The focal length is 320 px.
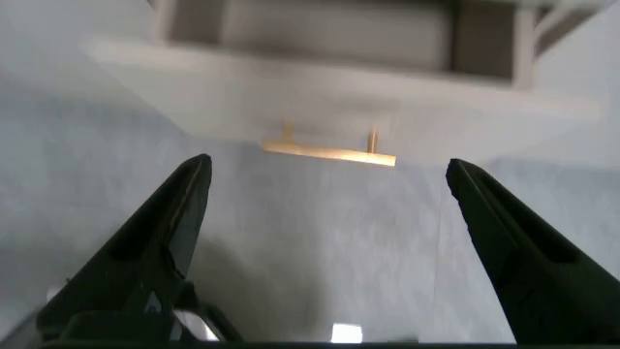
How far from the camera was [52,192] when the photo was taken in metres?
0.80

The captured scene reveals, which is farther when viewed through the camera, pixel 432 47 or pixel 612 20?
pixel 432 47

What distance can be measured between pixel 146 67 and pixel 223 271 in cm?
59.0

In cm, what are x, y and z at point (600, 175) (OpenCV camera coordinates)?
(77.8, 0.8, 82.9)

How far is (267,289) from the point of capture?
29.41 inches

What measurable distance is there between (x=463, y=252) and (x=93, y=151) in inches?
38.47

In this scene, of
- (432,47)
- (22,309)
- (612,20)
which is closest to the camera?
(612,20)

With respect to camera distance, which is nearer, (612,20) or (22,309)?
(612,20)

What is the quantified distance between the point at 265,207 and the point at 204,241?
0.17 m

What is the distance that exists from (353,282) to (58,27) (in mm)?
706

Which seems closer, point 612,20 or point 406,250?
point 612,20

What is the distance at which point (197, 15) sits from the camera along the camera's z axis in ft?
1.18

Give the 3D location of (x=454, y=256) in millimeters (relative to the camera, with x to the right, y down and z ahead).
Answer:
(364, 206, 777)

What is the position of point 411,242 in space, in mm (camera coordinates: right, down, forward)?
(256, 173, 781)

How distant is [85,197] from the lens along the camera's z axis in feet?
2.60

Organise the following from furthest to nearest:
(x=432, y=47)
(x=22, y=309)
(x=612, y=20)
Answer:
(x=22, y=309), (x=432, y=47), (x=612, y=20)

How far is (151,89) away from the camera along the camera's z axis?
315 mm

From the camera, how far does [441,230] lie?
78.8 centimetres

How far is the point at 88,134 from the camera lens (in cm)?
81.9

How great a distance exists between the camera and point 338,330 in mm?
724

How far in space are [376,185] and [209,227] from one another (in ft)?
1.41

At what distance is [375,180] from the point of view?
31.87 inches

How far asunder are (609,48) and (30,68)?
33.85 inches
